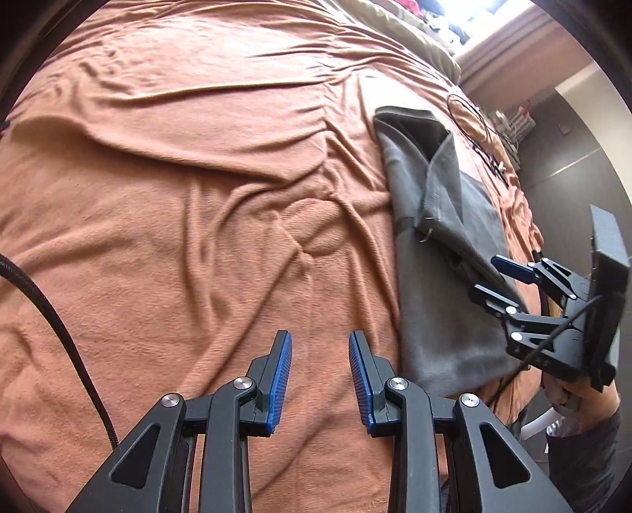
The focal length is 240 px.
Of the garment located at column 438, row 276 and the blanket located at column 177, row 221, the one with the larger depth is the garment.
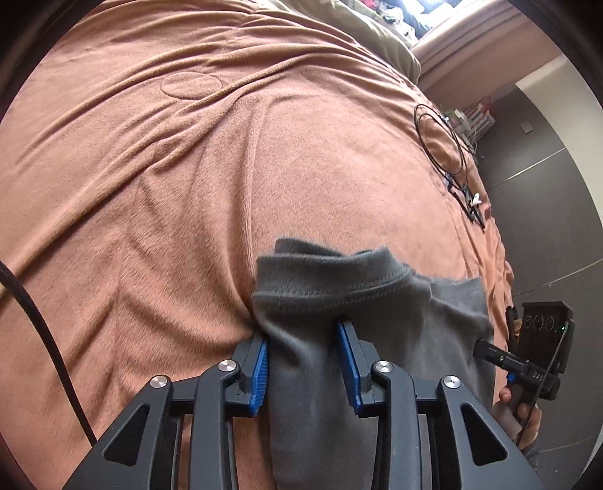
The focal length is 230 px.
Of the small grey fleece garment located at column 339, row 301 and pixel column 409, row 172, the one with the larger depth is pixel column 409, row 172.
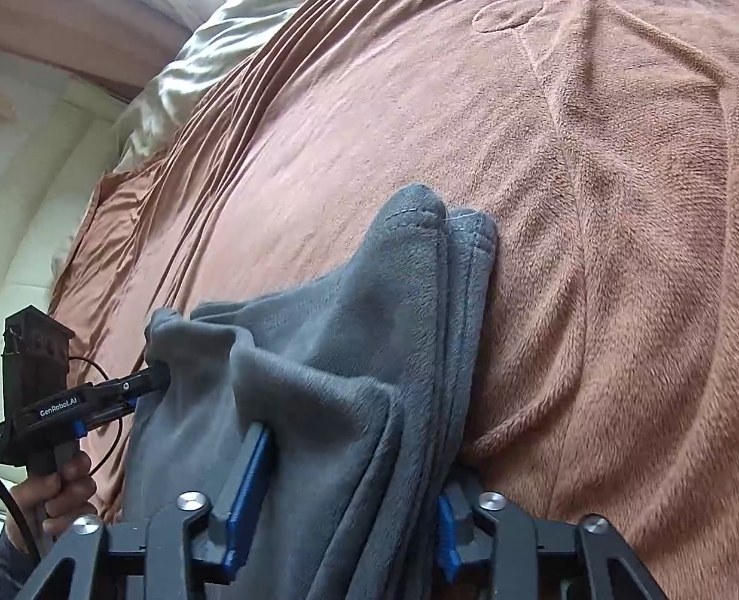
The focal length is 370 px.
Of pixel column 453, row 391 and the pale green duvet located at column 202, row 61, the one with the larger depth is the pale green duvet located at column 202, row 61.
